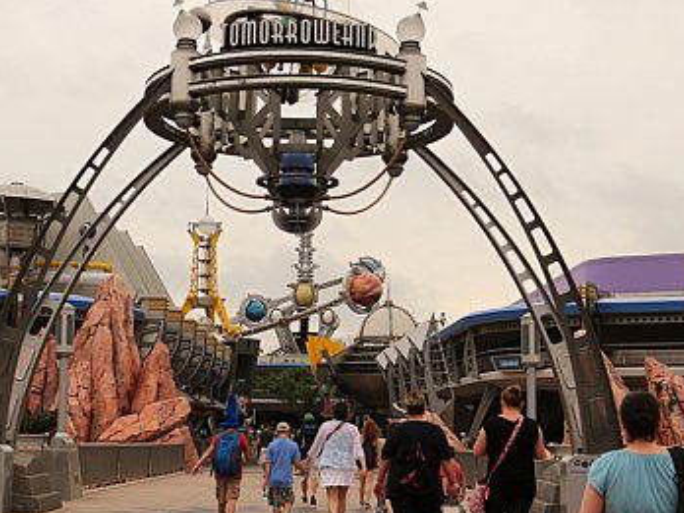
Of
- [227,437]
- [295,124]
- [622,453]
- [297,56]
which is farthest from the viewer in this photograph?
[295,124]

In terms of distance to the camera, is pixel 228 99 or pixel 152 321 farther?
pixel 152 321

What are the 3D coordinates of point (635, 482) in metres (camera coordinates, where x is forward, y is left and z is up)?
(5.33, -1.17, -0.90)

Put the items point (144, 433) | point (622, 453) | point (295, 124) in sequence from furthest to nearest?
point (144, 433)
point (295, 124)
point (622, 453)

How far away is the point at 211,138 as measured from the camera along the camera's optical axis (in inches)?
847

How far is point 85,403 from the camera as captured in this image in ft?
196

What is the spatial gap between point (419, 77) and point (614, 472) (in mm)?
15523

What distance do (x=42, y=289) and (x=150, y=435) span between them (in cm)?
3494

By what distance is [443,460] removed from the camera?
11.9m

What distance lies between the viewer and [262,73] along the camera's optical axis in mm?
20252

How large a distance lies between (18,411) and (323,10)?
854cm

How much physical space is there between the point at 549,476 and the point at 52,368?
46.4 m

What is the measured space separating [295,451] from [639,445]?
36.6ft

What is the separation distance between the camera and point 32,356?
21.5 meters

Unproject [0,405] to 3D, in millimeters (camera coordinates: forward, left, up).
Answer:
(20337, 5274, -2310)

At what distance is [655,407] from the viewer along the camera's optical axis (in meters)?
5.45

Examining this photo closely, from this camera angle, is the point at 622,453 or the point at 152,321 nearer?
the point at 622,453

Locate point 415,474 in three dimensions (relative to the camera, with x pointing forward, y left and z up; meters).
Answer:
(11.74, -0.65, -1.92)

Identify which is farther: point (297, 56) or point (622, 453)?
point (297, 56)

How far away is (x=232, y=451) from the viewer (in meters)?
16.0

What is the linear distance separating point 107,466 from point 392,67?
598 inches

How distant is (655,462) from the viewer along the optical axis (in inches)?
211

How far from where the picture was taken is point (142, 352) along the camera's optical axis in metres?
77.6
